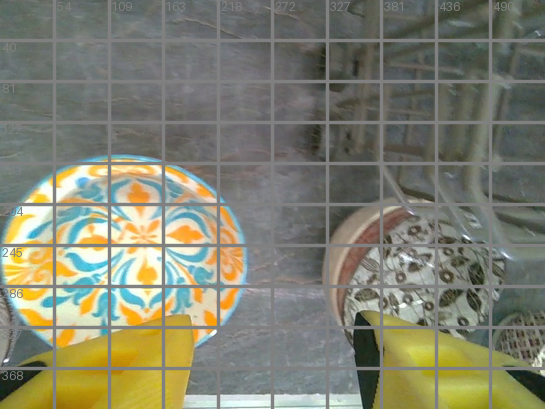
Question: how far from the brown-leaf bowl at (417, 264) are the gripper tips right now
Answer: Roughly 20.3 centimeters

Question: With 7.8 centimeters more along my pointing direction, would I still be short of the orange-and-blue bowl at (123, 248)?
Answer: Yes

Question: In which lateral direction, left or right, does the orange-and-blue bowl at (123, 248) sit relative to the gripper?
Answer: Left

